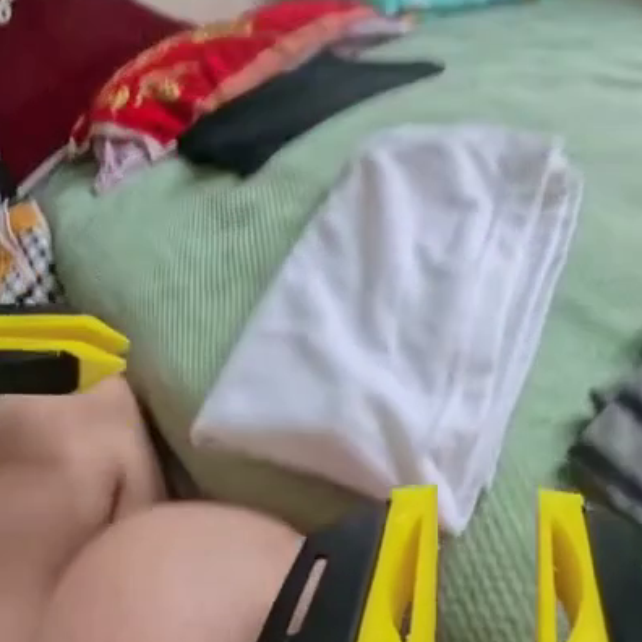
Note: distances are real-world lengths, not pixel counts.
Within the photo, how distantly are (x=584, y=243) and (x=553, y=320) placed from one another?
7.3 centimetres

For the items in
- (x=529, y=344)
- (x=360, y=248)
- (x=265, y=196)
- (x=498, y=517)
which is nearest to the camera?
(x=498, y=517)

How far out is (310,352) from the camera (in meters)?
0.264

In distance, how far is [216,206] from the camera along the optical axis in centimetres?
47.5

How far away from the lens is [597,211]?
0.945ft

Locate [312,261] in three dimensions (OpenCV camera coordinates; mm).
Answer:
(-7, -40, 325)

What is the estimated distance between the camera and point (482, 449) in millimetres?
188

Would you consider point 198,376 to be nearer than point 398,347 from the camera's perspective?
No

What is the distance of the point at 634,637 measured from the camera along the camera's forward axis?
0.048 metres

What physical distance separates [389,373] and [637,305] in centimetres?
14.8

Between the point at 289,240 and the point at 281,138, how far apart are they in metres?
0.178

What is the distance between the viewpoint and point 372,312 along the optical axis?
0.271 metres

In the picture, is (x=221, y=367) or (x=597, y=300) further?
(x=221, y=367)

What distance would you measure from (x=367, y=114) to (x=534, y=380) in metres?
0.381

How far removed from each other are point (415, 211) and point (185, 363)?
192 mm

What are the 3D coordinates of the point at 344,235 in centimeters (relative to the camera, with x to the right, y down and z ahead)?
(1.4, -5.9, 33.2)

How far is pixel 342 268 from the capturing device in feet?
1.016

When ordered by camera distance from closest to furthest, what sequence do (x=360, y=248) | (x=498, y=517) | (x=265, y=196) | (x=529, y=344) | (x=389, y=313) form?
(x=498, y=517) → (x=529, y=344) → (x=389, y=313) → (x=360, y=248) → (x=265, y=196)

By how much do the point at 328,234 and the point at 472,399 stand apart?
177 millimetres

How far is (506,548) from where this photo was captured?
15.7cm

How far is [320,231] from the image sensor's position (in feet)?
1.136

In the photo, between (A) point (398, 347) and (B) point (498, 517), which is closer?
(B) point (498, 517)

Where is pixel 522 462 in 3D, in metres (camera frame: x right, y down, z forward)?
(0.088, 0.060, 0.181)
